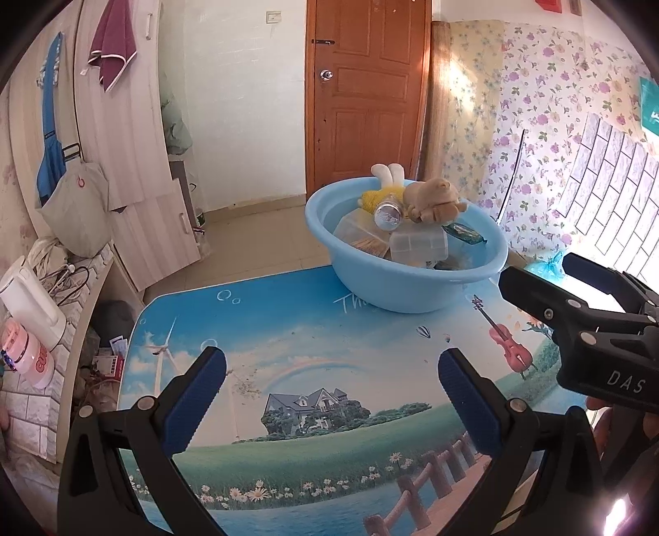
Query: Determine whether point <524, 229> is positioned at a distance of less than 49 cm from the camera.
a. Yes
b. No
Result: b
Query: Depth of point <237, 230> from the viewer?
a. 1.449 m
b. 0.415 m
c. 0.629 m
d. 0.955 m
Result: a
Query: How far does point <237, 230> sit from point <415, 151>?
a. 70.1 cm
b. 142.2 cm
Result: b
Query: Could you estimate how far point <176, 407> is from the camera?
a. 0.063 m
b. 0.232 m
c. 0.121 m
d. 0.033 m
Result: a
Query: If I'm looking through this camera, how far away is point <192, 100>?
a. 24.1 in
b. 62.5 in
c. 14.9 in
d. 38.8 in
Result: d
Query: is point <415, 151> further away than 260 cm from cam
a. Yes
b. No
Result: b
